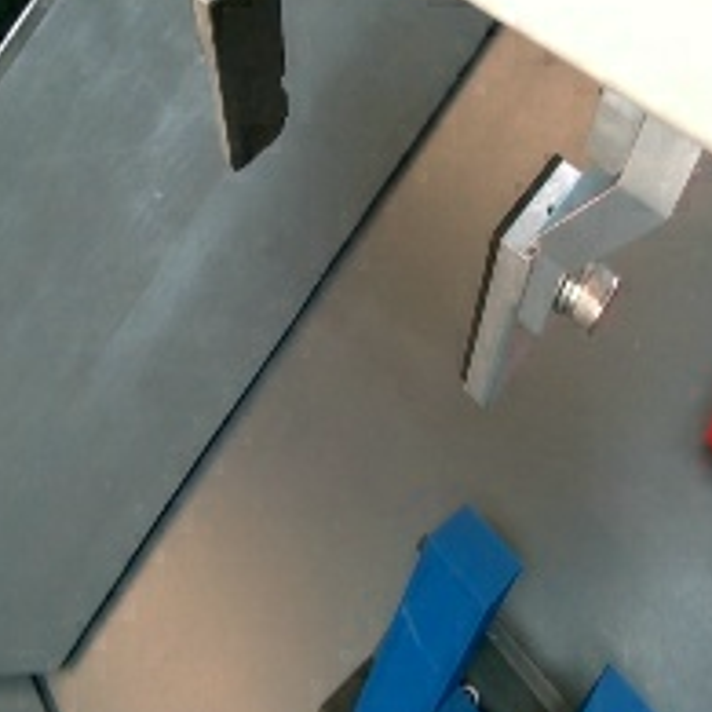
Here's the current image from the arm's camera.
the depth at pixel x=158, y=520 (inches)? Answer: Depth: 14.9 in.
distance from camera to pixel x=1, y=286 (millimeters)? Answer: Depth: 332 mm.
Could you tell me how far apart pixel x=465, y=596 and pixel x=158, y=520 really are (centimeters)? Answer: 23.5 cm or so.
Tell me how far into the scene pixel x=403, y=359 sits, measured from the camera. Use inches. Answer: It's roughly 14.0 in from the lens.
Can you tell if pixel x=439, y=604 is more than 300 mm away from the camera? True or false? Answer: False.
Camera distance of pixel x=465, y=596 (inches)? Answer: That's 8.7 in.
